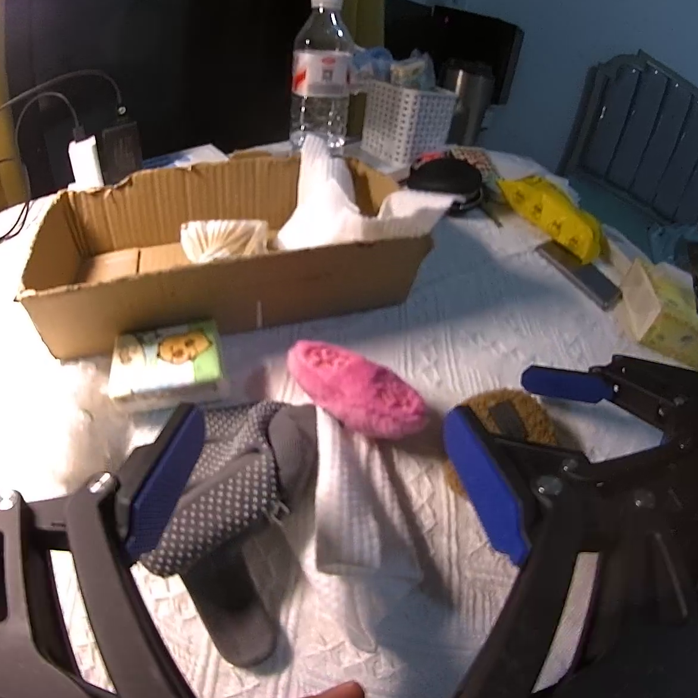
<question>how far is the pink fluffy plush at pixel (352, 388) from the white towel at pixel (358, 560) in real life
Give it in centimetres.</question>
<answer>7.8 cm</answer>
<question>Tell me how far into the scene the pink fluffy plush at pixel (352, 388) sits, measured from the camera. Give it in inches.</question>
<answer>6.6 in</answer>
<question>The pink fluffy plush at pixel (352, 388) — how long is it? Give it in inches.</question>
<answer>2.9 in</answer>
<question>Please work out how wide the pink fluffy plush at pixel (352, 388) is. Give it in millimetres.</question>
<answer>32 mm</answer>
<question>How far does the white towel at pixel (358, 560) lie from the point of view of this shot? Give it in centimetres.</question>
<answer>11.4 cm</answer>
